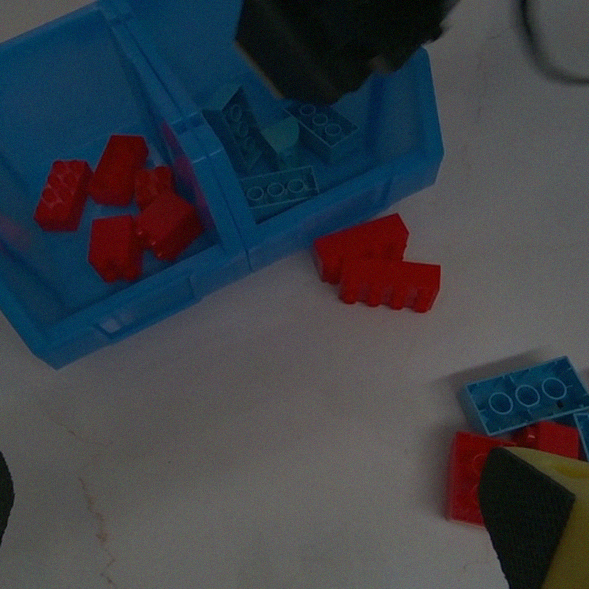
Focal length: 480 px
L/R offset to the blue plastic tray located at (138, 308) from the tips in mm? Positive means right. -67
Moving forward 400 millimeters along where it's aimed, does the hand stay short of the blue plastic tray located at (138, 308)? no
